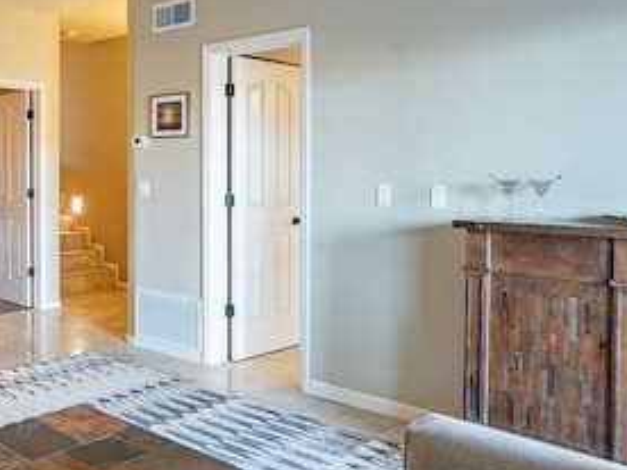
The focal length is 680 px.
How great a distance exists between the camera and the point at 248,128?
4.80 metres

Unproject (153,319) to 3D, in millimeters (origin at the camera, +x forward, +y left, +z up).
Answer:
(5009, 1208, -623)

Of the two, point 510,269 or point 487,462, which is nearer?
point 487,462

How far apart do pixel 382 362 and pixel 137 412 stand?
53.9 inches

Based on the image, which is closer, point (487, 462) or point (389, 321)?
point (487, 462)

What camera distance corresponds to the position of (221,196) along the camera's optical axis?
4695 millimetres

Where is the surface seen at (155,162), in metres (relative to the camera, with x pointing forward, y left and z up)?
(4.91, 1.18, 0.54)

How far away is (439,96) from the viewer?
12.0ft

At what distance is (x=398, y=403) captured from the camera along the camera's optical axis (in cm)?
392

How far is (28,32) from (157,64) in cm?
199

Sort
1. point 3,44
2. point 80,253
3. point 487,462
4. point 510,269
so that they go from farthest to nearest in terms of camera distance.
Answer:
point 80,253, point 3,44, point 510,269, point 487,462

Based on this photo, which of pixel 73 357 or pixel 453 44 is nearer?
pixel 453 44

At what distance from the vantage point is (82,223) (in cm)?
770

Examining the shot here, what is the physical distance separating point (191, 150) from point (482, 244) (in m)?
2.28

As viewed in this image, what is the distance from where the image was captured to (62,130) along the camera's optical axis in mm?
7797

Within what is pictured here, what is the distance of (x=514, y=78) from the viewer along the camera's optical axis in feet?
11.3

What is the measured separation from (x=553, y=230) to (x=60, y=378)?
9.58ft

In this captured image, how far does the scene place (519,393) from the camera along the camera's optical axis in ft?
10.3

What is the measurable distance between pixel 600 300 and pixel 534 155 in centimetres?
77

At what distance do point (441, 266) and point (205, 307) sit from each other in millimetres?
1763

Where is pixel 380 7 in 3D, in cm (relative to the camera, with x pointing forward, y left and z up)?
(379, -35, 125)

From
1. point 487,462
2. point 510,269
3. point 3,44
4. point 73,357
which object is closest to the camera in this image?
point 487,462

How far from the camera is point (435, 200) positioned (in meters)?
3.69
